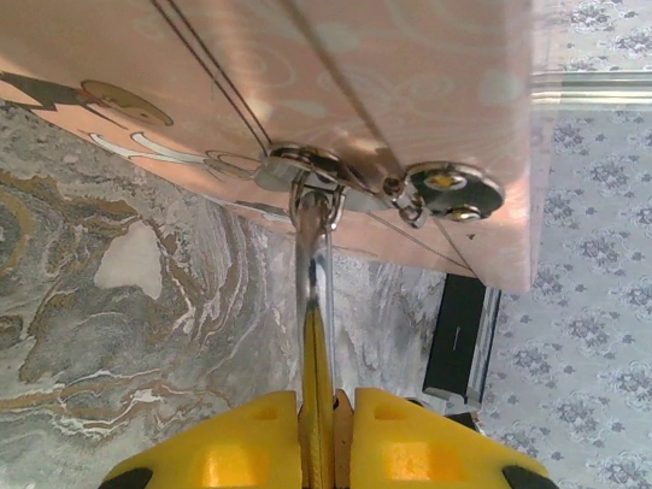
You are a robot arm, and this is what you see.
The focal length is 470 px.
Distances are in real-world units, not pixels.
The direct distance between the spot at (111,328) and the spot at (52,109) works out to 5 cm.
Looking through the camera, the spot at (111,328) is about 11 cm away.
The camera's distance to the spot at (356,460) comes out to 7 cm.
